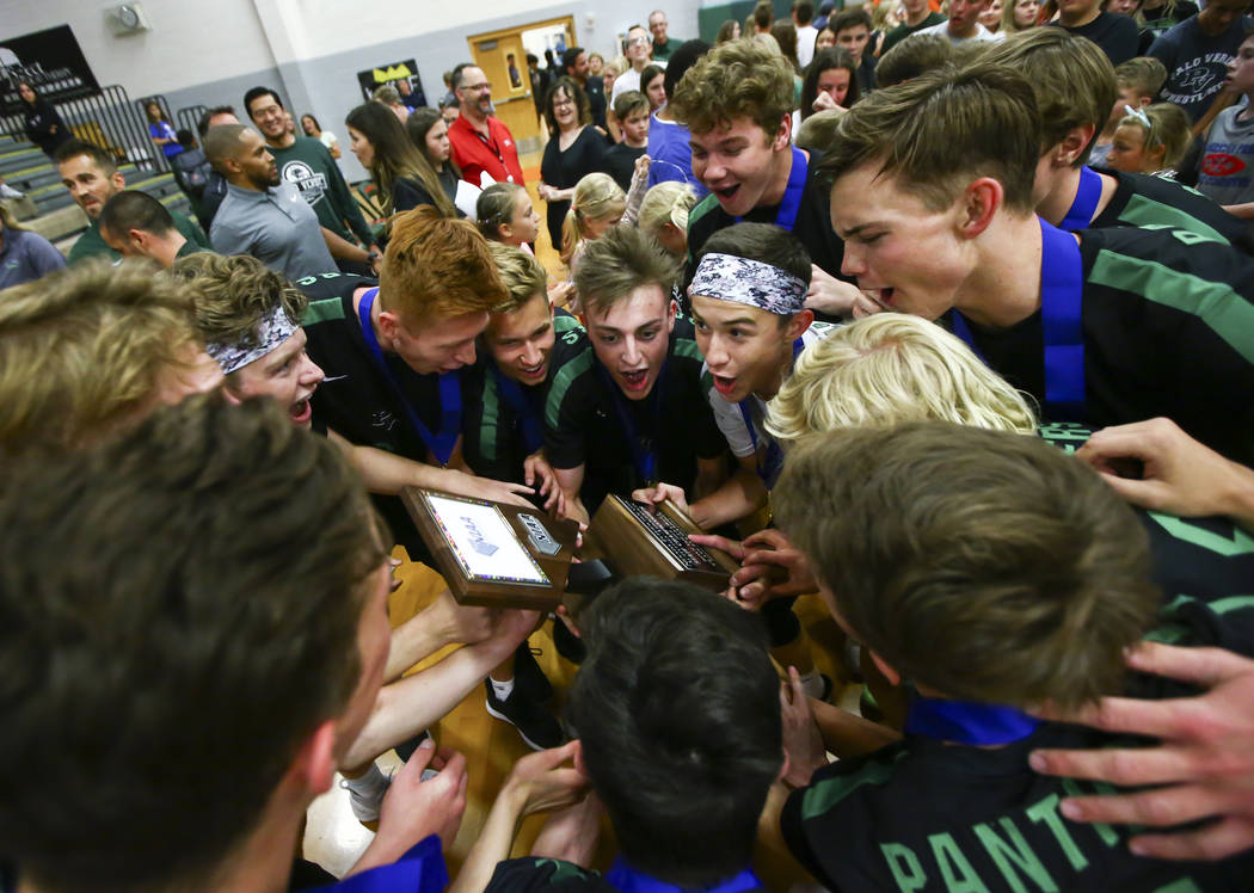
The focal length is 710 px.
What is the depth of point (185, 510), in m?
0.48
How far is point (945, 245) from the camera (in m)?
0.95
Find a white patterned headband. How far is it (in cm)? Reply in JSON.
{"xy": [749, 283], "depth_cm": 114.6}
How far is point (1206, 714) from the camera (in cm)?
60.2
